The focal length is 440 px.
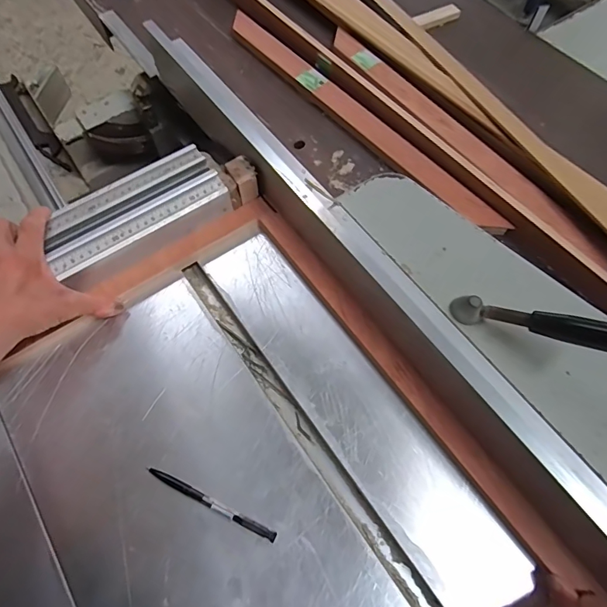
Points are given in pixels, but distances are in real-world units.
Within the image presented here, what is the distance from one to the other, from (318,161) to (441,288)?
27.8 centimetres

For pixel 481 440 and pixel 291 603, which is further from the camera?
pixel 481 440

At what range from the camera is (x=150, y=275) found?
21.19 inches

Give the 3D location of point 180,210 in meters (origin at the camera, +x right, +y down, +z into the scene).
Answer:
(-0.148, -0.112, 0.525)

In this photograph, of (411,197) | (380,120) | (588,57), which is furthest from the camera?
(588,57)

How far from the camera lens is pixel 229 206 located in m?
0.565

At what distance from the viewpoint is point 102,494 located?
17.21 inches

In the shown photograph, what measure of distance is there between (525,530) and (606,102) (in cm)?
68.0

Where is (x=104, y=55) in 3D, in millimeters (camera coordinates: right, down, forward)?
(-995, -1238, 2180)

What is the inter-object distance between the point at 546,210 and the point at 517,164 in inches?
3.01

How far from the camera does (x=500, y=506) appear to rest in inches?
16.69

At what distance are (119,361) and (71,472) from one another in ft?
0.402

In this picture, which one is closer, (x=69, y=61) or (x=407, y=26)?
(x=407, y=26)

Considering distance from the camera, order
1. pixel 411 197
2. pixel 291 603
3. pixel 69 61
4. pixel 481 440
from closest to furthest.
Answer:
pixel 291 603, pixel 481 440, pixel 411 197, pixel 69 61

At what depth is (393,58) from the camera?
71.6 centimetres

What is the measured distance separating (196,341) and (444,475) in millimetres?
307

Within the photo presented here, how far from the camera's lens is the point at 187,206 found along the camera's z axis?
52.6 cm

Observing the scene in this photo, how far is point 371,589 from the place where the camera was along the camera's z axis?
401 mm

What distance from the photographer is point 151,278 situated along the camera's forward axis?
539mm

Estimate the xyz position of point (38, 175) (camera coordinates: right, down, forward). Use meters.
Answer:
(-0.467, -0.226, 0.770)

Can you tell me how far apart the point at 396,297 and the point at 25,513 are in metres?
0.432

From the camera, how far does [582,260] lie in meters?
0.532

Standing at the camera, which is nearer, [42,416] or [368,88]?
[42,416]
